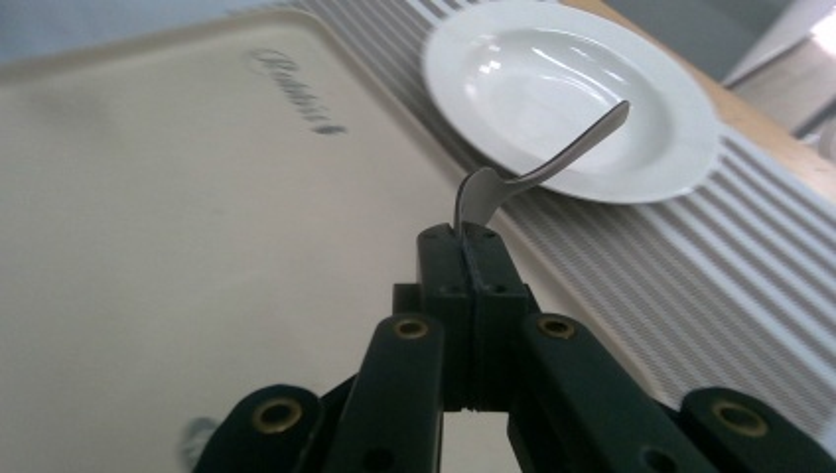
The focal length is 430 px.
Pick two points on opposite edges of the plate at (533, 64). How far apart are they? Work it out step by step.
Real size ≈ 20.4 cm
Opposite edges: (432, 36), (712, 168)
Size in pixels = √((712 − 432)² + (168 − 36)²) = 310 px
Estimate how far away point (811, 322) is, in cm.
25.4
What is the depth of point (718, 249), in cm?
27.3
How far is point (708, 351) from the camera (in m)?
0.232
